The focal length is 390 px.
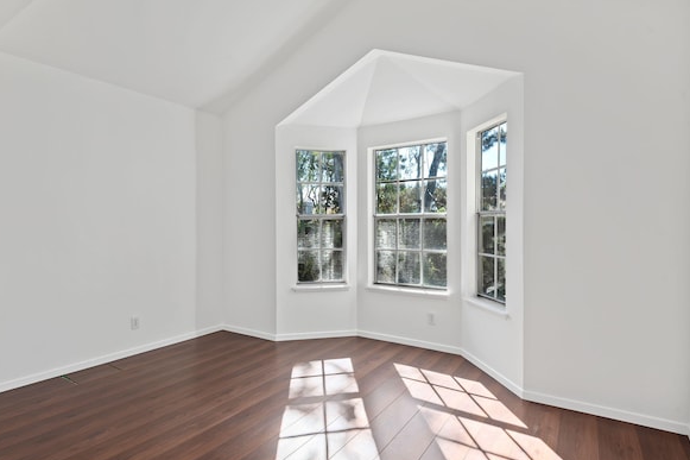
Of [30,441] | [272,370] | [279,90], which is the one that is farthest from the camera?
[279,90]

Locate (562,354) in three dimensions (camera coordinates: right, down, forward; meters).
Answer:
(1.53, 0.88, 2.73)

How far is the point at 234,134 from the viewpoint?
473 centimetres

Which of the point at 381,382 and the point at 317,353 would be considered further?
the point at 317,353

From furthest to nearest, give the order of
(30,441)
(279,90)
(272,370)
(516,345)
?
1. (279,90)
2. (272,370)
3. (516,345)
4. (30,441)

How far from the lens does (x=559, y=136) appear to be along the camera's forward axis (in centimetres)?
271

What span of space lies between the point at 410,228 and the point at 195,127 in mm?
2738

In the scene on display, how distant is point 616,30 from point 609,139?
705 mm

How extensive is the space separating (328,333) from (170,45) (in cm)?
326

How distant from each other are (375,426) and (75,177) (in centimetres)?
325

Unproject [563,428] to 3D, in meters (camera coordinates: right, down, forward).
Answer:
(1.39, 1.26, 2.46)

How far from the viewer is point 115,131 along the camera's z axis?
12.6 feet

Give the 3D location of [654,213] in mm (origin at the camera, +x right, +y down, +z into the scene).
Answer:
(1953, -104, 2428)

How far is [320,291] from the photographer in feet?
14.7

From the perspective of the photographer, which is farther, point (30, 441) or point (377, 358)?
point (377, 358)

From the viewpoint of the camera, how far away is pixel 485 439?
2361 millimetres

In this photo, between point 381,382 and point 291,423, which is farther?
point 381,382

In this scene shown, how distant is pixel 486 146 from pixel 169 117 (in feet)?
10.9

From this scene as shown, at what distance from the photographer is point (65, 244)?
3469 millimetres

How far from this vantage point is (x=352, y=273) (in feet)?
15.0

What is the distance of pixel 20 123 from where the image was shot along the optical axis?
3.19 m

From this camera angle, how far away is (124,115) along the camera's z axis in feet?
12.8

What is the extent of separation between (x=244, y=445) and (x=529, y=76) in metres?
3.11
